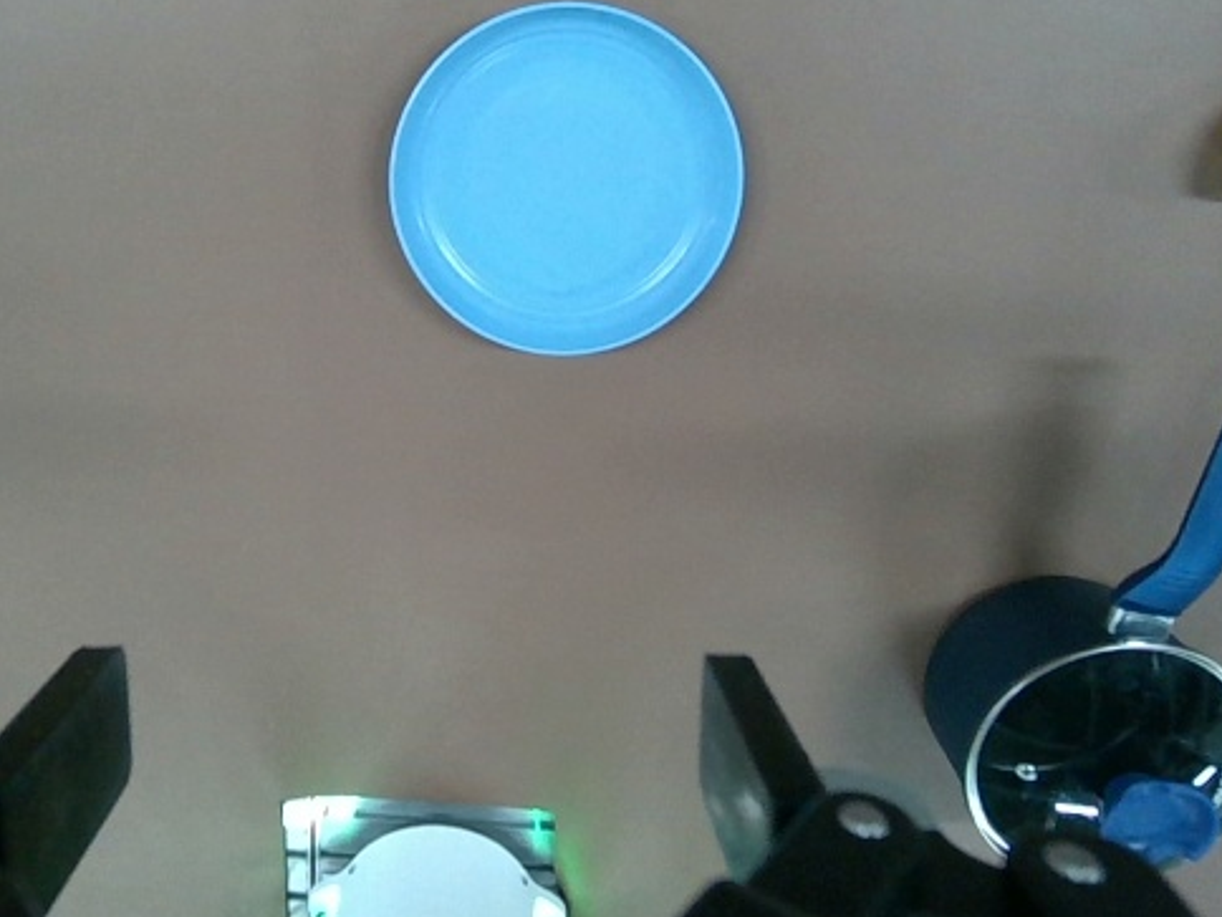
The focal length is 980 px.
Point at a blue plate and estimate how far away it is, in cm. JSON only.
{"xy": [569, 167], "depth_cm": 55.6}
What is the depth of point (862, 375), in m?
0.592
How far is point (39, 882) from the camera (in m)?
0.120
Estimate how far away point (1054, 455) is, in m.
0.601
